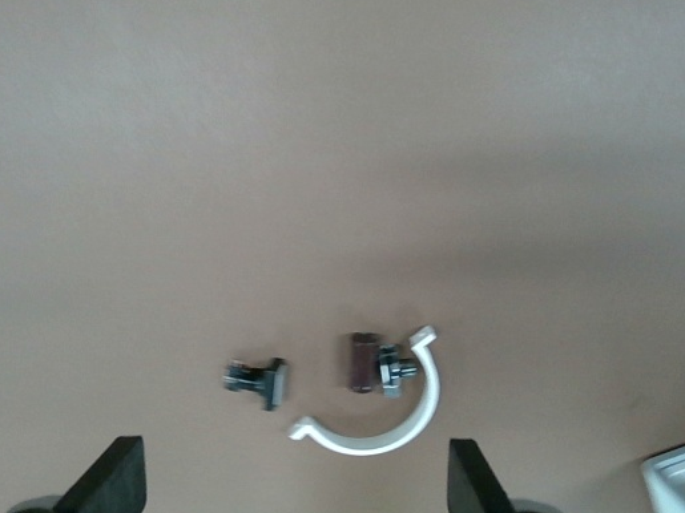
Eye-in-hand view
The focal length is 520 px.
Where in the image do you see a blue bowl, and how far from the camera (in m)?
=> This image doesn't seem to have a blue bowl in it.
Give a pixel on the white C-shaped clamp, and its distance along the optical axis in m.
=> (394, 439), 0.585 m
